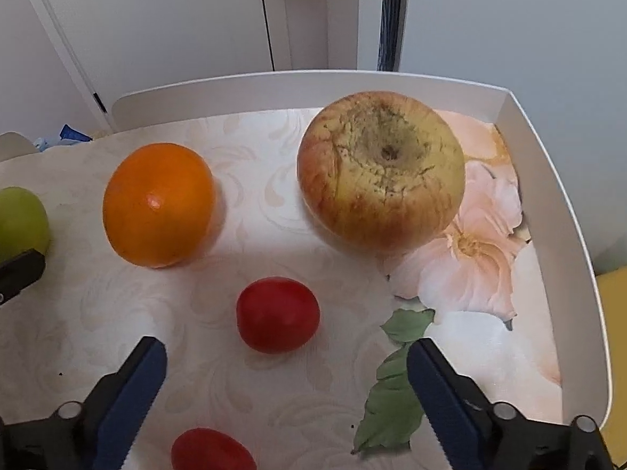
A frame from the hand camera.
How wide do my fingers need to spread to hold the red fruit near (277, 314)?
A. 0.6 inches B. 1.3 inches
B. 1.3 inches
